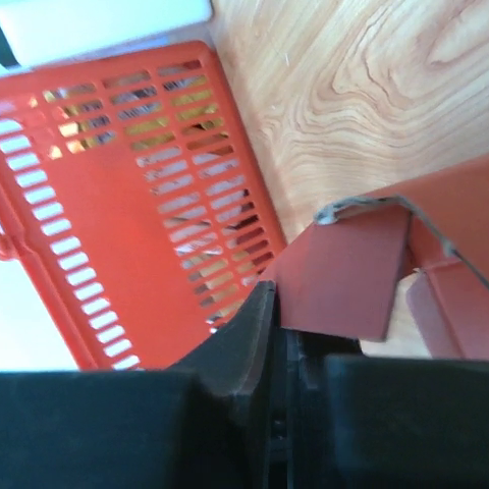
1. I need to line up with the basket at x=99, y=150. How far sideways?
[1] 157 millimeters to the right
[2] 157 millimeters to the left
[2]
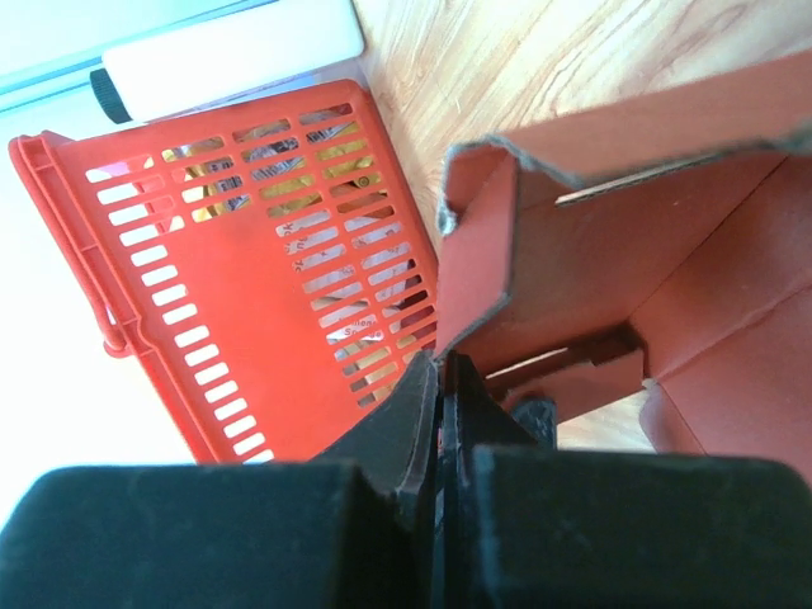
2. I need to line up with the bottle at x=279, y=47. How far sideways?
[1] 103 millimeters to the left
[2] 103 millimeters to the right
[1]
